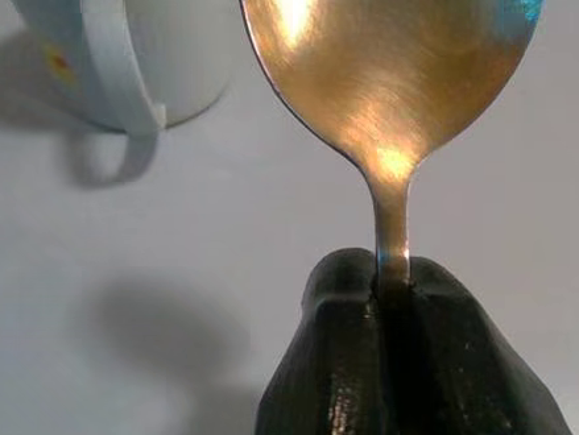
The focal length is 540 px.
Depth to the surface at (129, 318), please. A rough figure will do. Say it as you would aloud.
seven inches
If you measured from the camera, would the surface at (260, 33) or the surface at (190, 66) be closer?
the surface at (260, 33)
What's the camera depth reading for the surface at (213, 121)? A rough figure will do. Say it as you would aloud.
nine inches
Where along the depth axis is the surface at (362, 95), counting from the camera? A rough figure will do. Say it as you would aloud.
four inches
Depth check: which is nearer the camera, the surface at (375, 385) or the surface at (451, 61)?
the surface at (375, 385)
